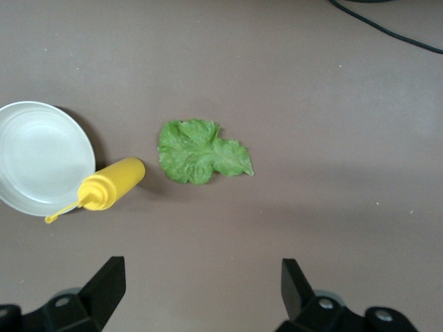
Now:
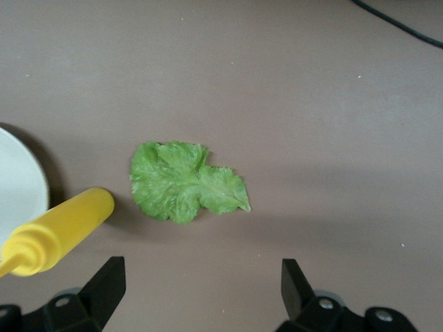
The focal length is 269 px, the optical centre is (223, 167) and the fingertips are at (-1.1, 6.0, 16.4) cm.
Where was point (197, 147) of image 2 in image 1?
[211, 124]
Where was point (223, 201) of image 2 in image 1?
[232, 167]
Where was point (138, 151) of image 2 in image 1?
[164, 127]
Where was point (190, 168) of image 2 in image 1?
[205, 140]
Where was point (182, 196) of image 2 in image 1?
[199, 162]
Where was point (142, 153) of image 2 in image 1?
[167, 129]
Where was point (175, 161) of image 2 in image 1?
[194, 134]
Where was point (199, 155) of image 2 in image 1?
[213, 130]
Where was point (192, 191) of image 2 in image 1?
[207, 158]
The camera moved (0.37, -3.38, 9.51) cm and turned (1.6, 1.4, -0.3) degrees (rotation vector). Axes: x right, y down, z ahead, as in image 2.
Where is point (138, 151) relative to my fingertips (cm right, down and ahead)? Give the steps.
Same point in image 1: (164, 127)
Lens distortion: small
Without the rotation = (164, 127) rotated by (-1.6, -1.4, 0.3) degrees = (158, 134)
Parallax in x = 158 - 138 = 20 px
Pixels from centre = 158 - 223 = -65 px
Depth = (focal length * move right - pixels from centre * move ahead) / parallax = (269 * 0.37 - (-65) * 9.51) / 20 = (99.53 - (-618.15)) / 20 = 717.68 / 20 = 35.9 cm
Right of the camera = (x - centre x) * depth / focal length = (138 - 223) * 35.9 / 269 = -11.3 cm
Down from the camera = (y - centre y) * depth / focal length = (151 - 167) * 35.9 / 269 = -2.1 cm
Offset = (right, down, depth) - fingertips = (-11.3, -2.1, 35.9) - (-1.1, 6.0, 16.4) = (-10.2, -8.1, 19.5) cm
Between the fingers? no
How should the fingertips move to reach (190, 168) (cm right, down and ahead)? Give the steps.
Same point in image 1: (205, 140)
Lens distortion: small
Without the rotation = (205, 140) rotated by (-1.6, -1.4, 0.3) degrees = (199, 147)
Parallax in y = 147 - 168 = -21 px
Pixels from centre = 147 - 167 = -20 px
Depth = (focal length * move down - pixels from centre * move ahead) / parallax = (269 * (-3.38) - (-20) * 9.51) / (-21) = (-909.22 - (-190.2)) / (-21) = -719.02 / (-21) = 34.2 cm
Right of the camera = (x - centre x) * depth / focal length = (190 - 223) * 34.2 / 269 = -4.2 cm
Down from the camera = (y - centre y) * depth / focal length = (168 - 167) * 34.2 / 269 = 0.1 cm
Offset = (right, down, depth) - fingertips = (-4.2, 0.1, 34.2) - (-1.1, 6.0, 16.4) = (-3.1, -5.9, 17.8) cm
Between the fingers? no
